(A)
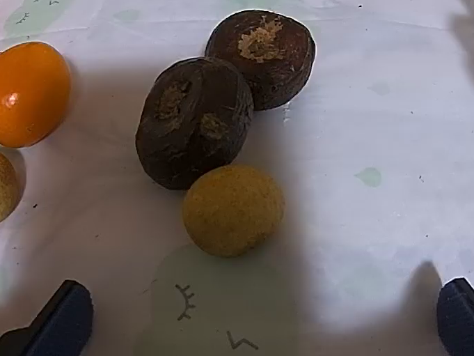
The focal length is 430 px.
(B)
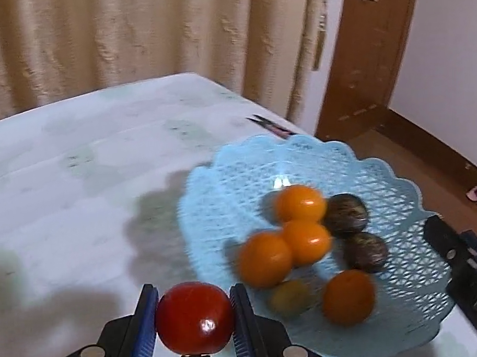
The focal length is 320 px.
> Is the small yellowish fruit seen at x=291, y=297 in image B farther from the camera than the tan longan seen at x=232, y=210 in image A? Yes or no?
yes
